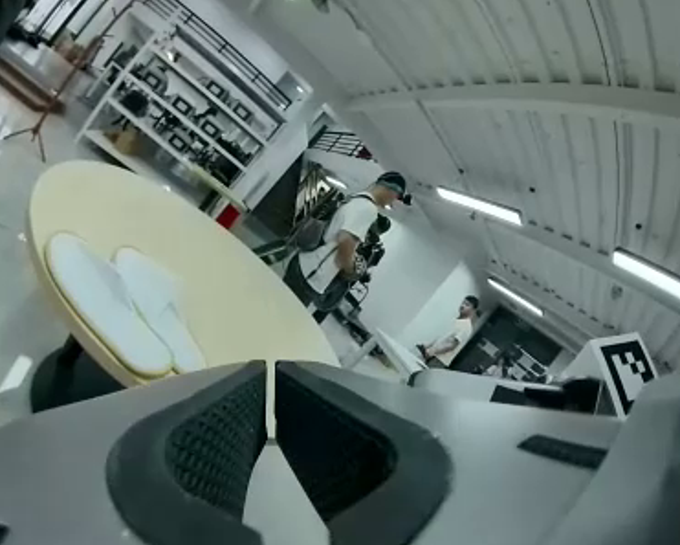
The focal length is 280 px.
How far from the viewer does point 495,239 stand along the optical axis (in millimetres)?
4734

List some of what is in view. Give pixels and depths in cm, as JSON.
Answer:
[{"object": "table", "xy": [233, 292], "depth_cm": 72.9}, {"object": "slippers", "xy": [88, 292], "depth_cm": 27.8}]

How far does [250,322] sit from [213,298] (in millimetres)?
114

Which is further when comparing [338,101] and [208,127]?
[338,101]

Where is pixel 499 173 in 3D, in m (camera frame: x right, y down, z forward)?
(1.959, -1.103, 3.114)

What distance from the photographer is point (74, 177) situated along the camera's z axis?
44.0 cm

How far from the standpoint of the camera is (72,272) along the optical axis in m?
0.270

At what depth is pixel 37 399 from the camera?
56.2 cm

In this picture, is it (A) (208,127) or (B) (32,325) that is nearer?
(B) (32,325)

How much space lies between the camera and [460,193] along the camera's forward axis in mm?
3360

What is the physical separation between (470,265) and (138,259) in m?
5.787

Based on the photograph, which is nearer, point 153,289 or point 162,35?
point 153,289

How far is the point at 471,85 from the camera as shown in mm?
2134

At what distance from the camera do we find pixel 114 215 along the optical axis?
0.488 meters

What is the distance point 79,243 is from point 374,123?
4.677m

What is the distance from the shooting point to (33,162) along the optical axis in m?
1.229

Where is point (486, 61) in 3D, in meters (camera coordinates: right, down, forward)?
(1.274, -1.593, 1.795)

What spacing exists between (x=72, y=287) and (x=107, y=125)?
3955 mm
